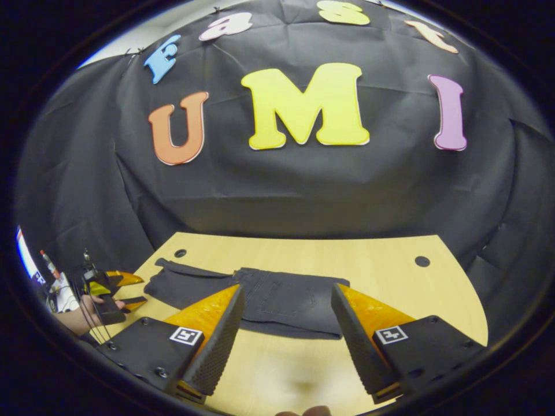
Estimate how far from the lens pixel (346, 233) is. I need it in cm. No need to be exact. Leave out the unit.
60
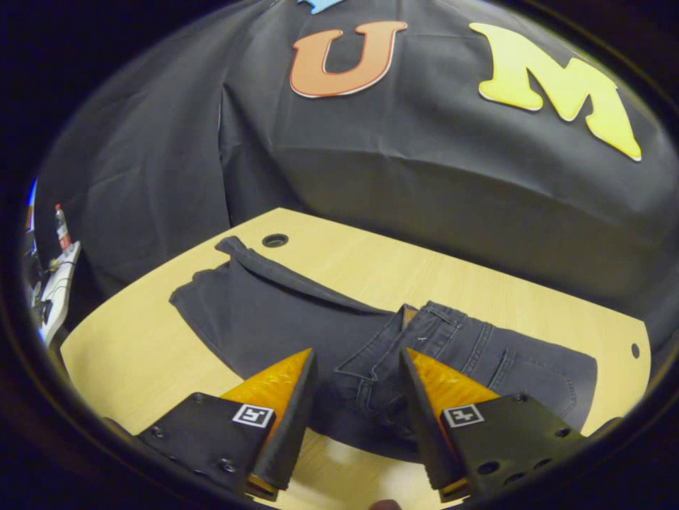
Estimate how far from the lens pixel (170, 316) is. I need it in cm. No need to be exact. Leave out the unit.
26
